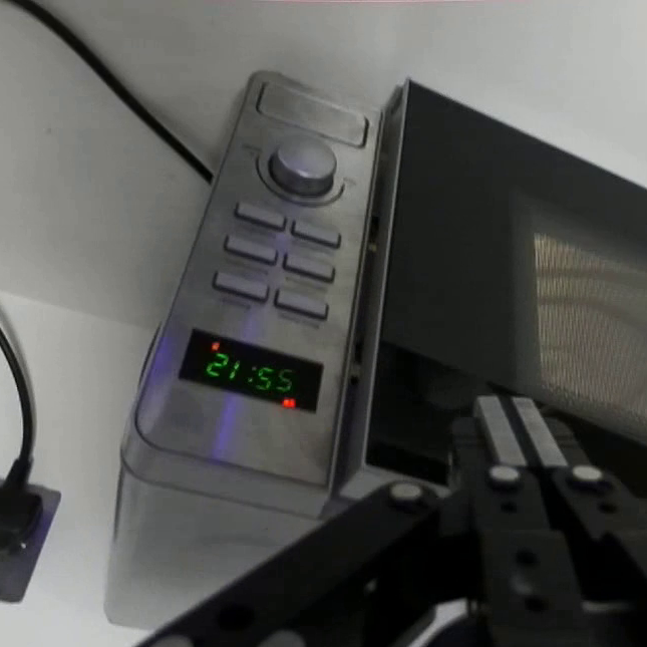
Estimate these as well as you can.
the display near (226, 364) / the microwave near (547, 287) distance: 0.161 m
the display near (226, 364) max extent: 0.054 m
